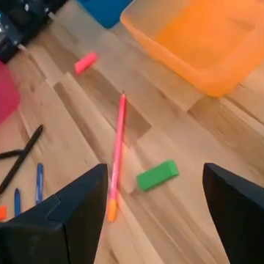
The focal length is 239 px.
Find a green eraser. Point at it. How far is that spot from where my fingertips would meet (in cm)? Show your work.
Where the fingertips would meet: pixel (159, 172), depth: about 10.9 cm
Green eraser: pixel (157, 176), depth: about 28.2 cm
Forward = object depth - fingertip depth = 28.2 - 10.9 = 17.3 cm
Right of the fingertips: about 1.5 cm
Down from the fingertips: about 3.4 cm
Straight-line distance = sqrt(forward^2 + right^2 + down^2) = sqrt(17.3^2 + 1.5^2 + 3.4^2) = 17.7 cm
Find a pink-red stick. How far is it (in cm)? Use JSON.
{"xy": [119, 139], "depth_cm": 33.4}
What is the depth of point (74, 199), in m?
0.070
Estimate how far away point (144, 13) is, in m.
0.360
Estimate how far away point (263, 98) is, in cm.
26.9
